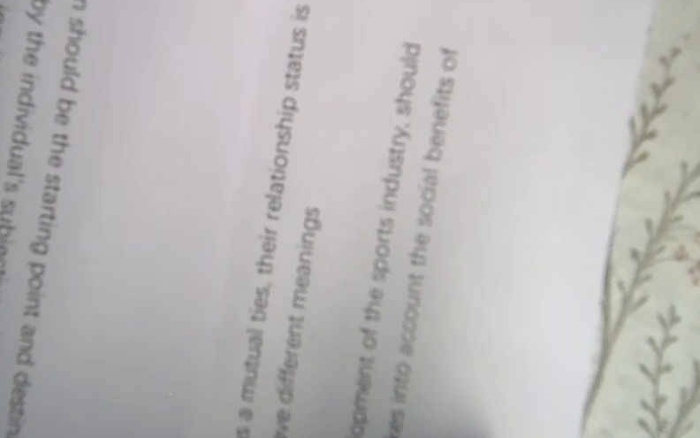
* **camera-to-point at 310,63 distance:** 9.9cm.
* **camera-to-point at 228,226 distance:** 9.7cm.
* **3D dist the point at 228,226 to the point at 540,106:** 5.7cm.
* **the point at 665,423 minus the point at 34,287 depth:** 3.3cm.
